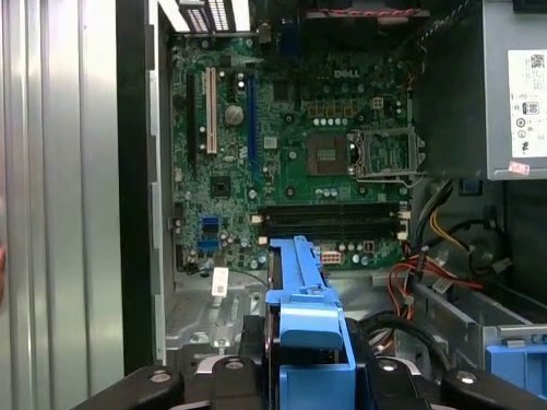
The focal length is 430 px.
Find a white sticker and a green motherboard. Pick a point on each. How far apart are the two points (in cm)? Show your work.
White sticker: at (536, 70), depth ≈ 31.1 cm
Green motherboard: at (292, 145), depth ≈ 44.6 cm
Difference across the image ≈ 18.0 cm
Depth difference = 44.6 - 31.1 = 13.5 cm
Total distance = sqrt(difference across the image^2 + depth difference^2) = sqrt(18.0^2 + 13.5^2) = 22.5 cm
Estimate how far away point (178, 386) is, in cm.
9.9
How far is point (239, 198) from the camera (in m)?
0.443
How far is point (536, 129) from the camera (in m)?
0.311
